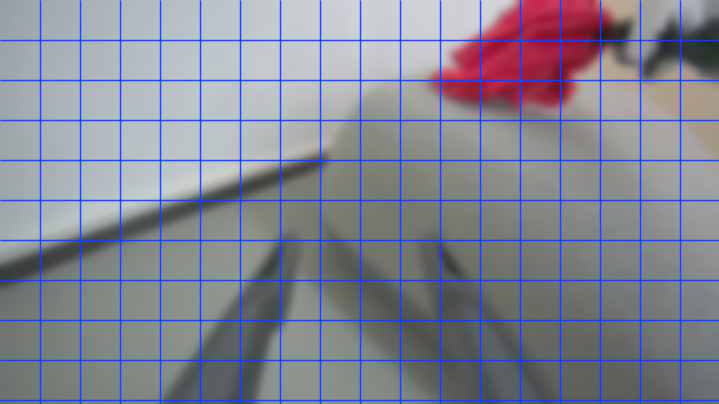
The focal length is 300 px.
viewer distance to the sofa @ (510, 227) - 29.7 cm.
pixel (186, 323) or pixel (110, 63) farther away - Pixel (186, 323).
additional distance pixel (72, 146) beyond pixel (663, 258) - 9.7 cm.
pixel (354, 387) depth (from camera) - 39.4 cm.
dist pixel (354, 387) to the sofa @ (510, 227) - 29.9 cm.
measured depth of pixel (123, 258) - 44.1 cm.
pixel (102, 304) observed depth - 38.1 cm.
